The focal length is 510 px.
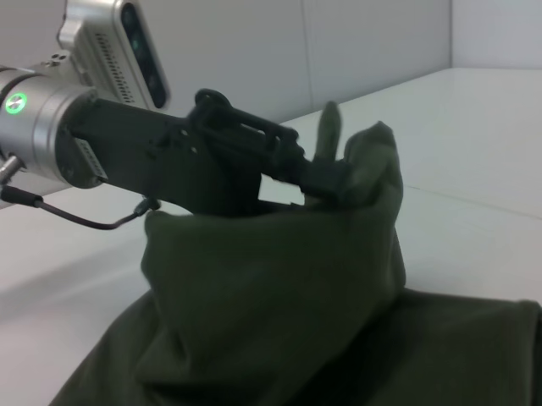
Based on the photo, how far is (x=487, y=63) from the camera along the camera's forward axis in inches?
43.21

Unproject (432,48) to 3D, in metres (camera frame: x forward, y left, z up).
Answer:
(1.142, -0.345, 0.344)

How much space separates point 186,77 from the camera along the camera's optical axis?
2.769 ft

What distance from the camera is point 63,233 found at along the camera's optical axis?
612mm

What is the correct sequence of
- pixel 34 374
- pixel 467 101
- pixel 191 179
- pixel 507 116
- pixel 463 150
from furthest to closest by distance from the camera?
pixel 467 101
pixel 507 116
pixel 463 150
pixel 34 374
pixel 191 179

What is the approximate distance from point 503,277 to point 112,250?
0.380 metres

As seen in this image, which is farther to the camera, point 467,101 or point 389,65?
point 389,65

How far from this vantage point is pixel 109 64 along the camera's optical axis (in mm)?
417

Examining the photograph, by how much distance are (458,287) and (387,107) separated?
613 mm

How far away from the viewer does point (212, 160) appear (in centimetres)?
29.0

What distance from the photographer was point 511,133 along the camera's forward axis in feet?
2.244

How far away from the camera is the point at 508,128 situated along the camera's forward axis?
2.328ft

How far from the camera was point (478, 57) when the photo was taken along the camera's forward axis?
1113 millimetres

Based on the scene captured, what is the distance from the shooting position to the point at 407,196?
54.6cm

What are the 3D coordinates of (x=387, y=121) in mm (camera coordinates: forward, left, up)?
(847, -183, 136)

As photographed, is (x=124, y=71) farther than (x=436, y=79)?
No

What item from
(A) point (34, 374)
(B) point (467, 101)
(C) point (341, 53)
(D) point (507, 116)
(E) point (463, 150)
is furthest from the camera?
(C) point (341, 53)

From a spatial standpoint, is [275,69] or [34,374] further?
[275,69]

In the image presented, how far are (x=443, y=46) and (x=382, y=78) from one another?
18.7 centimetres

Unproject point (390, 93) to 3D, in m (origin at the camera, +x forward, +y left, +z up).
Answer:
(1.041, -0.232, 0.224)

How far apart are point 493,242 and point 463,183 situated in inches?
5.41

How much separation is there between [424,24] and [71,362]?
100.2 centimetres

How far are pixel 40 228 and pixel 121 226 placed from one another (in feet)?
0.367
